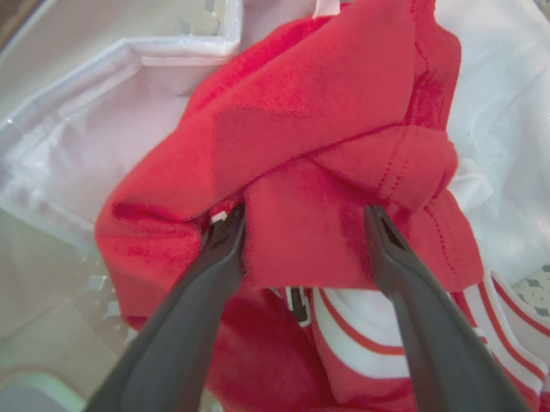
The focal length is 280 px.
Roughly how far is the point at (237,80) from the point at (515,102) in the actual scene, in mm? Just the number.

166

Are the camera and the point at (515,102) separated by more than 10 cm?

yes

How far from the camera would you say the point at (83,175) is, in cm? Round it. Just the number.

10

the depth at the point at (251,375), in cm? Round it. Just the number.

11

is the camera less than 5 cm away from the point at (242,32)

no

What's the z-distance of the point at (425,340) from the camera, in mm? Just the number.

60

